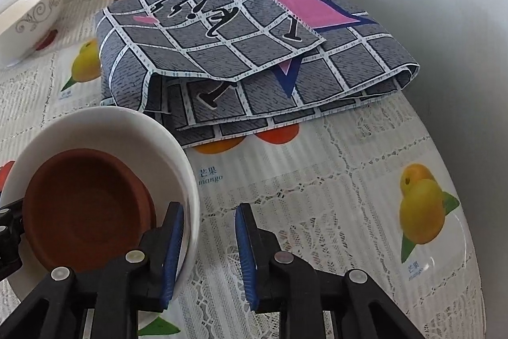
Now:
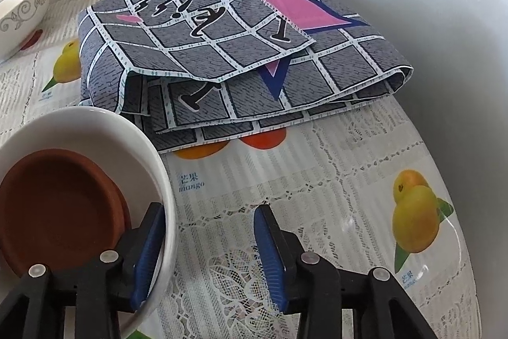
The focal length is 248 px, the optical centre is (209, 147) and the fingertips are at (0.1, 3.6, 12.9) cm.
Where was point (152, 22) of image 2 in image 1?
[168, 23]
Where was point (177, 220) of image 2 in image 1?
[197, 211]
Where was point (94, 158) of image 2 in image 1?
[120, 156]
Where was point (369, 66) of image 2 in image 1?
[377, 64]
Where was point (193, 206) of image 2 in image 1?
[213, 199]
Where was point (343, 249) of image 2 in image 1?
[352, 239]
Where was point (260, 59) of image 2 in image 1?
[273, 59]
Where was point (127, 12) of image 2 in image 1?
[143, 13]
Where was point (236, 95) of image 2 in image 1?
[251, 93]
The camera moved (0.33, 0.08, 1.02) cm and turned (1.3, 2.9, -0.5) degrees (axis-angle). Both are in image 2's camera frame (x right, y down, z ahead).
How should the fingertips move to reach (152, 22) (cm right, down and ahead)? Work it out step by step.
Same point in image 1: (168, 23)
Lens distortion: too large to triangulate
Estimated depth ≈ 19.2 cm
Right of the camera ≈ -5.0 cm
Down from the camera ≈ -10.9 cm
Offset = (right, down, depth) − fingertips = (-5.0, -10.9, 19.2) − (0.1, 3.6, 12.9) = (-5.1, -14.5, 6.3) cm
Is that point where the fingertips would close? no
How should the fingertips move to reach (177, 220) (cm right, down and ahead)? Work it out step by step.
Same point in image 1: (197, 211)
Lens distortion: small
With the camera's turn undone = (197, 211) rotated by (-1.3, -2.9, 0.5) degrees = (184, 217)
Parallax in x = 184 − 177 = 7 px, too small to triangulate
Estimated depth ≈ 14.5 cm
Right of the camera ≈ -2.0 cm
Down from the camera ≈ 4.4 cm
Offset = (right, down, depth) − fingertips = (-2.0, 4.4, 14.5) − (0.1, 3.6, 12.9) = (-2.1, 0.8, 1.6) cm
Is that point where the fingertips would close? maybe
